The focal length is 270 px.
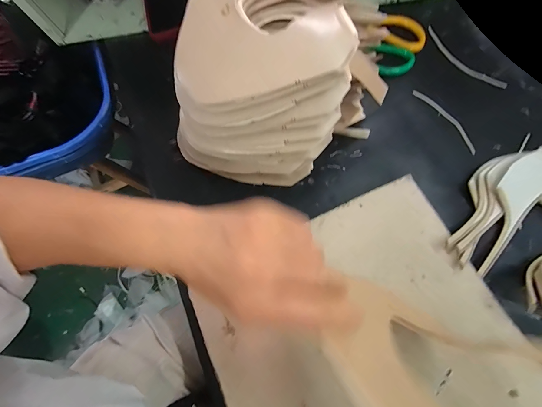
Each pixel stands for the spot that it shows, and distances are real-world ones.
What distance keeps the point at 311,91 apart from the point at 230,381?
0.984 ft

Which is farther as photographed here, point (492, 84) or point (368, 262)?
point (492, 84)

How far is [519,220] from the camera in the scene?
32.1 cm

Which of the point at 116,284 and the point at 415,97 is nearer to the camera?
the point at 415,97

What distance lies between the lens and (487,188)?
327 mm

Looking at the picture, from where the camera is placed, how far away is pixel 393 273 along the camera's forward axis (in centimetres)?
30.0

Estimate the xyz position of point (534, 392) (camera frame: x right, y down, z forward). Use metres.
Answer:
(0.244, 0.174, 0.252)

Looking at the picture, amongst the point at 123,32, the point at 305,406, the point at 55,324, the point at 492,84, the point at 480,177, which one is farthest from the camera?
the point at 55,324

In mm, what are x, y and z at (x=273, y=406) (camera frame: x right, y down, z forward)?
(2, 200, 269)

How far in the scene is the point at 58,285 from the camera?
1.100 m

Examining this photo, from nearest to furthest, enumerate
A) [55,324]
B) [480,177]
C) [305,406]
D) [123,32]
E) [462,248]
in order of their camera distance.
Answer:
[305,406] < [462,248] < [480,177] < [123,32] < [55,324]

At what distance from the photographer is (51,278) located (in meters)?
1.097

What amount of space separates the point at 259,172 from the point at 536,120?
380mm

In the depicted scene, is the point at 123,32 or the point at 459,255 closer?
the point at 459,255

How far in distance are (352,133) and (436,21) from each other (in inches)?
9.80

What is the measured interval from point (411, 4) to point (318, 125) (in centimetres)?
34.4

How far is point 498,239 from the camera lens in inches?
12.41

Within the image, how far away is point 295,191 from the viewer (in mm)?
365

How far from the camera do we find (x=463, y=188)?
347 millimetres

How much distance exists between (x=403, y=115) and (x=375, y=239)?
19.5 centimetres

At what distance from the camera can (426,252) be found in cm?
30.6

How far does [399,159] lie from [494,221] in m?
0.129

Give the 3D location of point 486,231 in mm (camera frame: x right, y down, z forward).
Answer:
(251, 33, 318)
